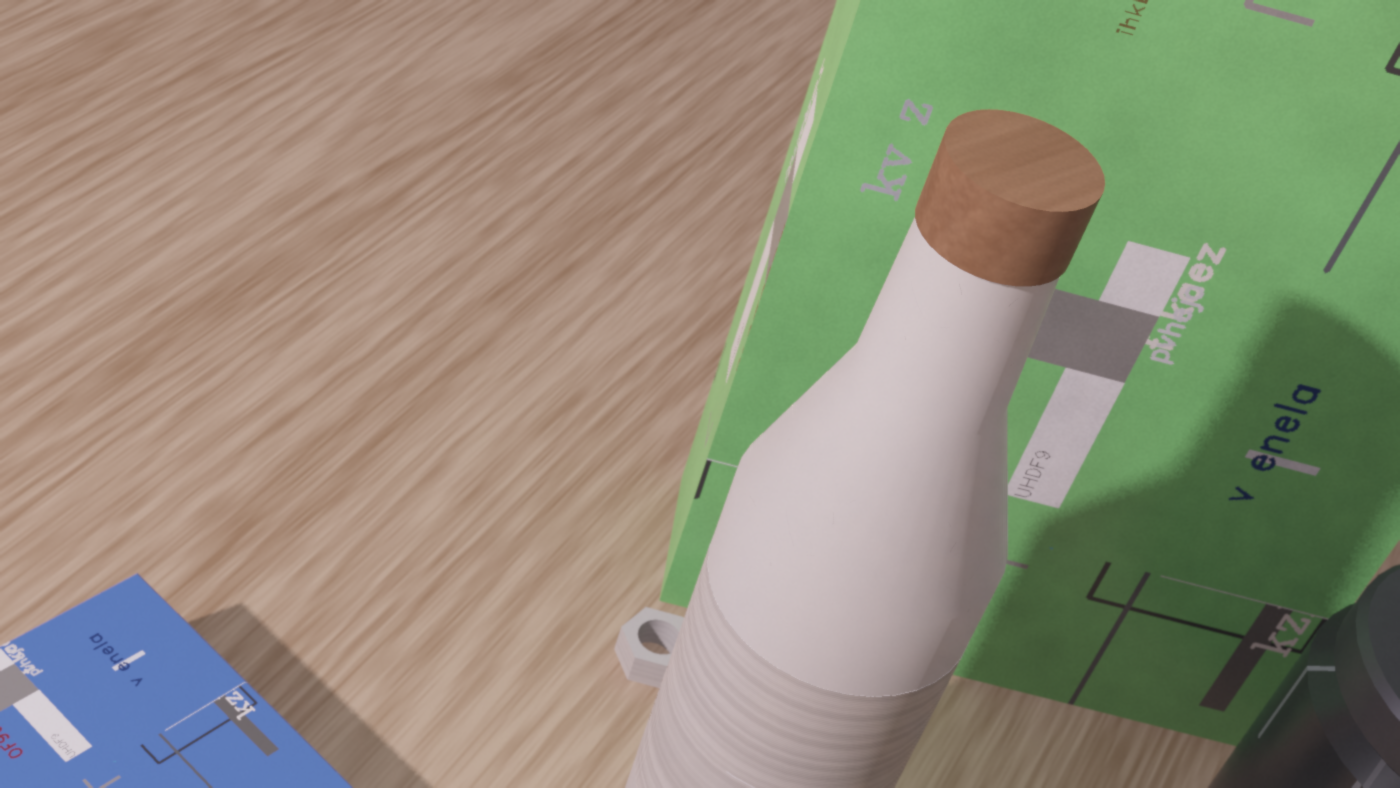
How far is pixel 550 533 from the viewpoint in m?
0.56

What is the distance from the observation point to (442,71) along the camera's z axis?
72.0 cm

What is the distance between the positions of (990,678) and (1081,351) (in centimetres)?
12.6

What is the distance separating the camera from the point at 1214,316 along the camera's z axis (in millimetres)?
455

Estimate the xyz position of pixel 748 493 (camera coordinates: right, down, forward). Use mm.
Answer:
(10, 20, 380)

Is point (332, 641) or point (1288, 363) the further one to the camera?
point (332, 641)

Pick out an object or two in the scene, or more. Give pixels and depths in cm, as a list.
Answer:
- nut (644,632): 52.9 cm

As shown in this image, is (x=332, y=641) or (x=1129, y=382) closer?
(x=1129, y=382)

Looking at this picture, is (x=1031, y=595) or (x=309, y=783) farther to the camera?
(x=1031, y=595)

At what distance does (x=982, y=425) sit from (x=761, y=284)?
0.431 feet

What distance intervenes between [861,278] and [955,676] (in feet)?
0.49

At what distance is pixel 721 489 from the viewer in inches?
20.17

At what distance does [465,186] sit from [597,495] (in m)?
0.15

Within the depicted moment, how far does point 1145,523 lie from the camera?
19.76 inches

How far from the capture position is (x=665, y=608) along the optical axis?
0.54 m

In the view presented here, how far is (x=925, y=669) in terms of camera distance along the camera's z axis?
0.38m

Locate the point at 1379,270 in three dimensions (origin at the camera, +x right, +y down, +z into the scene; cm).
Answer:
(16.2, -2.9, 44.1)

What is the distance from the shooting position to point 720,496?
51.4 cm
